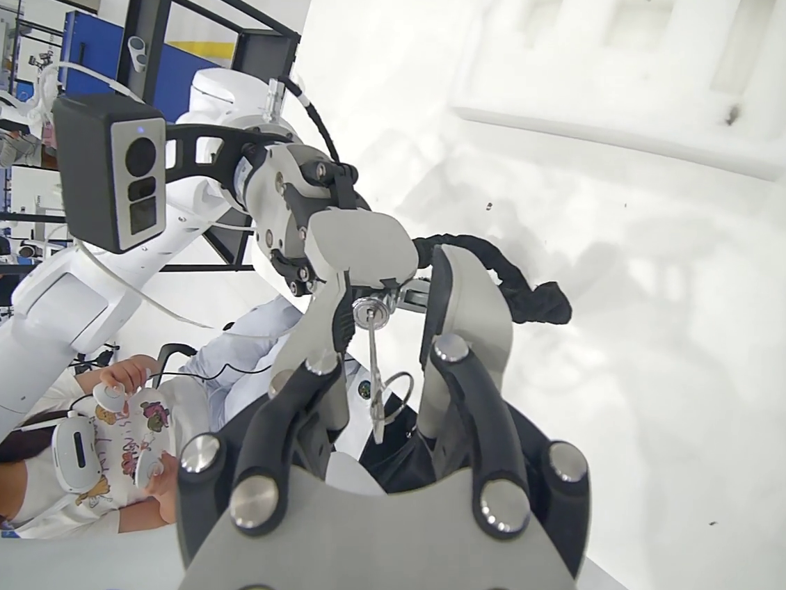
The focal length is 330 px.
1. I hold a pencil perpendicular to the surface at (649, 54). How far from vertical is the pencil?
6 degrees.
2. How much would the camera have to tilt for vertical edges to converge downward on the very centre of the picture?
38 degrees.
